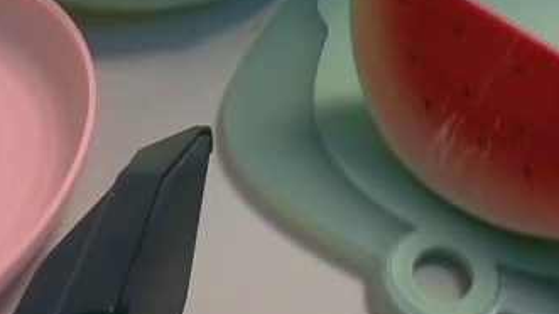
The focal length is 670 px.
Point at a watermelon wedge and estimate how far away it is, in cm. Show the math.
Pixel: (485, 110)
Edge pixels: (464, 210), (557, 49)
Apparent size = sqrt((557 - 464)**2 + (210 - 49)**2) = 186 px
Actual size ~ 6.0 cm
Depth = focal length * actual size / apparent size = 670 * 6.0 / 186 = 21.6 cm
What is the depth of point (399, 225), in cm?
22.4
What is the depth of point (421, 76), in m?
0.217
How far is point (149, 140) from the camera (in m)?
0.252
